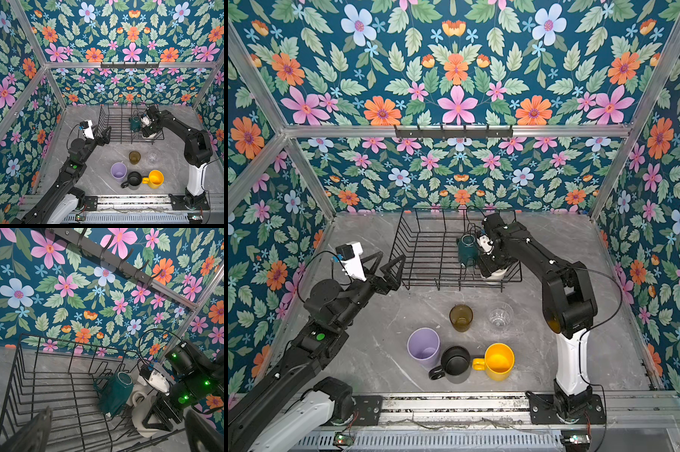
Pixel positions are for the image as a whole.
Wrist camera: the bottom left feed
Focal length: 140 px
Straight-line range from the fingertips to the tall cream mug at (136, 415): 351 millimeters.
